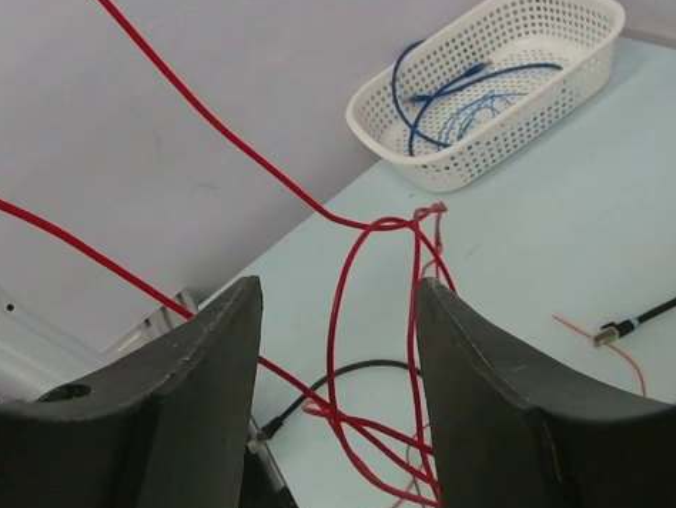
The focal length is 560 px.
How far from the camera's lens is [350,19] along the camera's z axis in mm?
747

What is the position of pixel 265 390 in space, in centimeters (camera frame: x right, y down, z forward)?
(-8.2, 15.4, 64.0)

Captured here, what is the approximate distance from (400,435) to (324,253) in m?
0.285

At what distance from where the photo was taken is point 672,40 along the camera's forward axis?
71.9 cm

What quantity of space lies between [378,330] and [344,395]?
0.271ft

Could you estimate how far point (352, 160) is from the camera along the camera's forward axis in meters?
0.868

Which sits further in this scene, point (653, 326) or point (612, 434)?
point (653, 326)

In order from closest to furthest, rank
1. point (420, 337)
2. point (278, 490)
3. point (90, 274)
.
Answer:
1. point (420, 337)
2. point (278, 490)
3. point (90, 274)

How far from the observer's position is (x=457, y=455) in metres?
0.096

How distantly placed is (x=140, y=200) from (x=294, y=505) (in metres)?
0.430

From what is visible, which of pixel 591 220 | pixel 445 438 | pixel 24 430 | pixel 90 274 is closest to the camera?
pixel 24 430

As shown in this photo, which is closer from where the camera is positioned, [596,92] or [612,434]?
[612,434]

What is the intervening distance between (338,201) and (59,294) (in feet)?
1.331

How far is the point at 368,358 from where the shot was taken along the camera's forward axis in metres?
0.616

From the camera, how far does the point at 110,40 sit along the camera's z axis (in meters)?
0.625

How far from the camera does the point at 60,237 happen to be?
69.6 cm

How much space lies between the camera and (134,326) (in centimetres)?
84.1

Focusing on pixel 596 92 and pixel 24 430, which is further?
pixel 596 92

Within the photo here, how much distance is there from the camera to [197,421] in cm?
8.5

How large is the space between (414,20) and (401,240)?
0.336m

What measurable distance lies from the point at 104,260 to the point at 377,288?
36.2 centimetres

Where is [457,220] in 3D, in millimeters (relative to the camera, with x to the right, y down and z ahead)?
(146, -42, 684)

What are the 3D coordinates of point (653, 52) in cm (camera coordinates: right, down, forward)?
(41.8, -26.7, 71.5)
